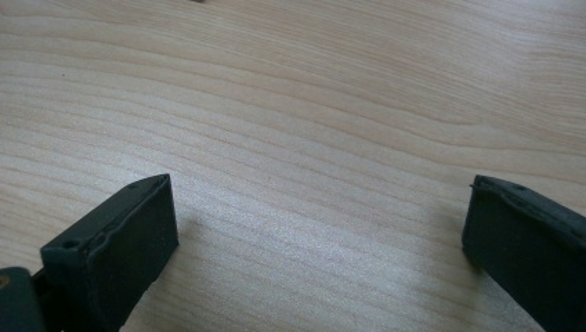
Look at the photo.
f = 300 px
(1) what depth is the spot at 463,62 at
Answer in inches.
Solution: About 5.1 inches.
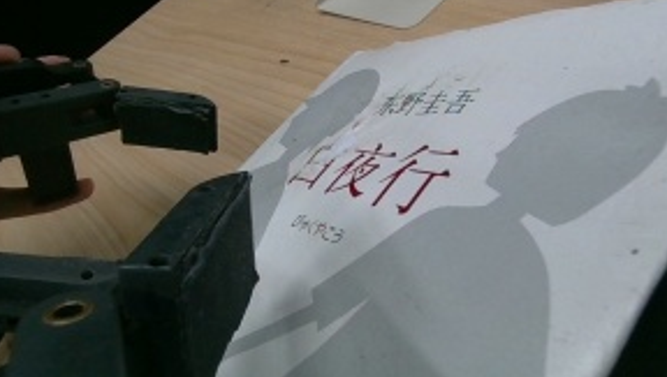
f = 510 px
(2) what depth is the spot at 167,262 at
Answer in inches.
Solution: About 2.7 inches.
